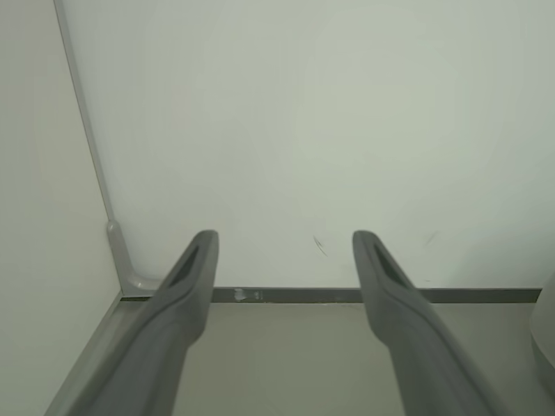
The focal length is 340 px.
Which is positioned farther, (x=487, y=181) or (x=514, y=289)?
(x=514, y=289)

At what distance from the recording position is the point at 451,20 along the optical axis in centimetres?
59.9

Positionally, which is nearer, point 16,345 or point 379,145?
point 16,345

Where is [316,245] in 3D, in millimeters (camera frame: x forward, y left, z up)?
(839, -97, -94)

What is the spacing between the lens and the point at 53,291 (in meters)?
0.622

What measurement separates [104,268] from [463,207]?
83.4 cm

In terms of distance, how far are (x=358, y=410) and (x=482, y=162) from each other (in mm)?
569

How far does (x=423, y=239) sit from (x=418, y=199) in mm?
112

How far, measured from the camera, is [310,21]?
0.620m

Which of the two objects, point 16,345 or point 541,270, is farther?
point 541,270

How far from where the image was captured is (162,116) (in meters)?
0.721

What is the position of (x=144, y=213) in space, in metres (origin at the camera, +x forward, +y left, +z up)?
(0.825, 0.315, -0.015)

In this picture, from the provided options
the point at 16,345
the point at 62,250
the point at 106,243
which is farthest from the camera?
the point at 106,243

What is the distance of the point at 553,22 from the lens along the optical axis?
584 mm

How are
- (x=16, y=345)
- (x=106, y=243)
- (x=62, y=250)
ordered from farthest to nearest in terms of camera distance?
(x=106, y=243) → (x=62, y=250) → (x=16, y=345)

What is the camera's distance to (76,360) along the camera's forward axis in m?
0.678

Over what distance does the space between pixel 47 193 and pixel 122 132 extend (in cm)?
20.5

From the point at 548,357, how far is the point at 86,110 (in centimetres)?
101.9

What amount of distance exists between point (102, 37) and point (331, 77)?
0.457 metres

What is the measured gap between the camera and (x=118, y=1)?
0.627 m

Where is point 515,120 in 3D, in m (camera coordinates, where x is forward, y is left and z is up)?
(0.672, -0.496, 0.183)

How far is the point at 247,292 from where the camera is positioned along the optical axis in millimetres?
909

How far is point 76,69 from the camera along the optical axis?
2.237 feet
